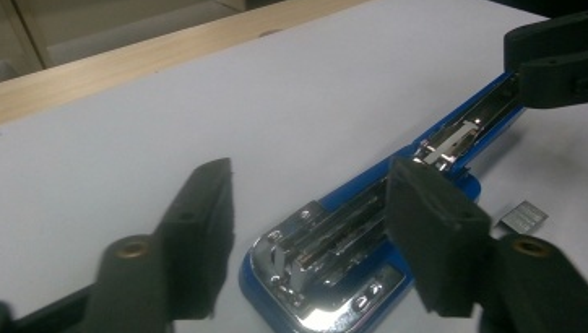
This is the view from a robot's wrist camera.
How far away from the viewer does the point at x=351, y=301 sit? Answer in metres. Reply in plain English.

The camera is separated from the point at x=351, y=301 by 0.135 metres.

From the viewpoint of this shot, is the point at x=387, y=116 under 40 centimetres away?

yes

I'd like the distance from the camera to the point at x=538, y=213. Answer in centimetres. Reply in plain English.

In this image, the depth of the point at x=538, y=213 is roughly 18.8 centimetres.

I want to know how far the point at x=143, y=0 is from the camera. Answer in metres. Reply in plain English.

In camera coordinates, the point at x=143, y=0 has a depth of 1.300 metres.

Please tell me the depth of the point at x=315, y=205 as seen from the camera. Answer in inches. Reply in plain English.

The point at x=315, y=205 is at a depth of 6.5 inches.

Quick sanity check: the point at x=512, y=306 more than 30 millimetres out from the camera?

yes

